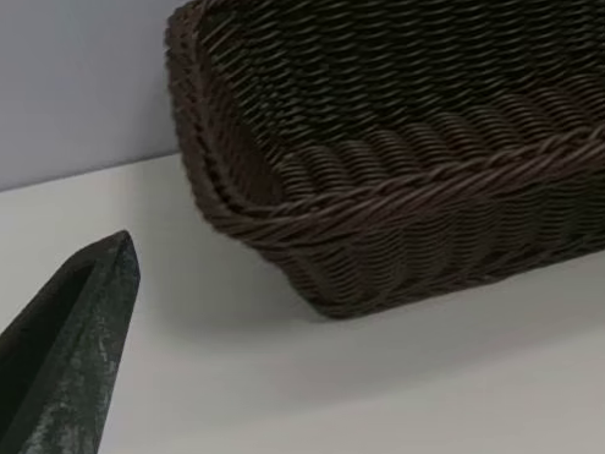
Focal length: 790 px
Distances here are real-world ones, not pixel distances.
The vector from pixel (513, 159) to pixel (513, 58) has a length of 0.191 m.
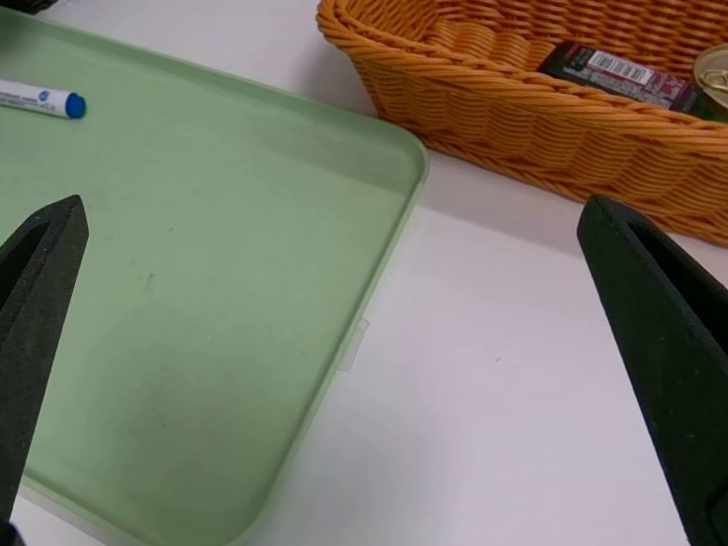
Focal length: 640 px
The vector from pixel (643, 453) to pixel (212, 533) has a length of 0.186 m.
